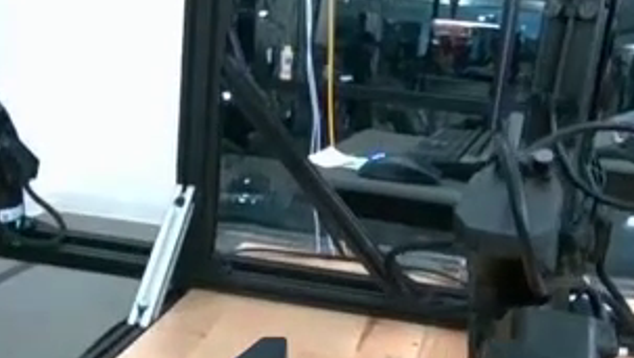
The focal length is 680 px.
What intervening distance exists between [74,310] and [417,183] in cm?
55.8

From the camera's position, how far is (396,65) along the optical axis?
345.2cm

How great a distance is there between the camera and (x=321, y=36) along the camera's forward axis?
3495 millimetres

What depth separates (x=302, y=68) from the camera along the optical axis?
11.483ft

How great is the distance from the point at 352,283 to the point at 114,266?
9.99 inches

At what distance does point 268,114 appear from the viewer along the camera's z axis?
0.663 m

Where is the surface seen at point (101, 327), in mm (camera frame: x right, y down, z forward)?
(-192, 133, 598)

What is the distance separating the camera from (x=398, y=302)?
2.195 ft

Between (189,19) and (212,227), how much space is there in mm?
202

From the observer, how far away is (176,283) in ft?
2.251

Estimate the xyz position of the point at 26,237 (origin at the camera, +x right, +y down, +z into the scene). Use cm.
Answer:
(-32.0, 6.5, 74.8)

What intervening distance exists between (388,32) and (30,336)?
3046 millimetres

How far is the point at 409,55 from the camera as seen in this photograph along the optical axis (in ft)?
11.266

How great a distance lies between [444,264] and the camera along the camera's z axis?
0.809m

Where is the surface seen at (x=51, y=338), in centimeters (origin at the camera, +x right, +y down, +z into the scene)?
(-22.8, 13.7, 57.5)

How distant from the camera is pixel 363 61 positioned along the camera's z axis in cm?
348.6
